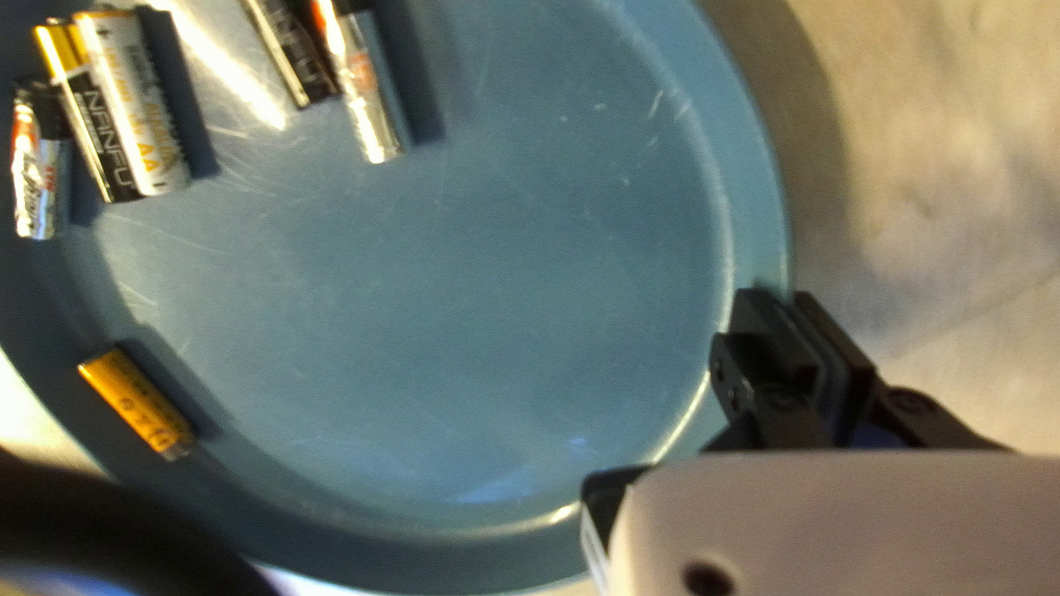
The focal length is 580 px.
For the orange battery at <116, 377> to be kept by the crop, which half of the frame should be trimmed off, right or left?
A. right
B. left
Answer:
A
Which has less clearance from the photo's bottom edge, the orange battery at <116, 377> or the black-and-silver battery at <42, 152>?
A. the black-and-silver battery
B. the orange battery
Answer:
B
